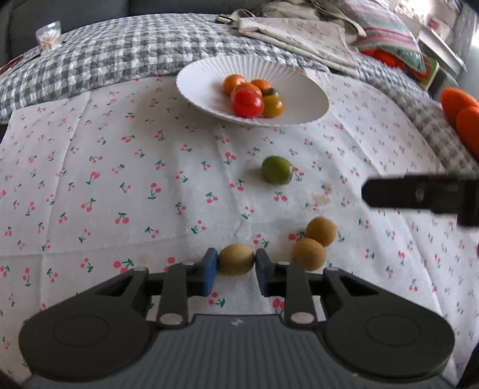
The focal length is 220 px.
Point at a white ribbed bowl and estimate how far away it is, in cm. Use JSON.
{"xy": [200, 81], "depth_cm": 28.2}
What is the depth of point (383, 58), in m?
0.527
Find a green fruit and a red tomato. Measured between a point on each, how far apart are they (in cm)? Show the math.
Green fruit: pixel (277, 169), depth ≈ 21.2 cm
Red tomato: pixel (248, 104), depth ≈ 22.9 cm
Difference across the image ≈ 8.0 cm
Depth difference = 22.9 − 21.2 = 1.7 cm
Total distance = √(difference across the image² + depth difference²) = √(8.0² + 1.7²) = 8.2 cm
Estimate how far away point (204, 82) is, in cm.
28.8
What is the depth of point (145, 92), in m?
0.294
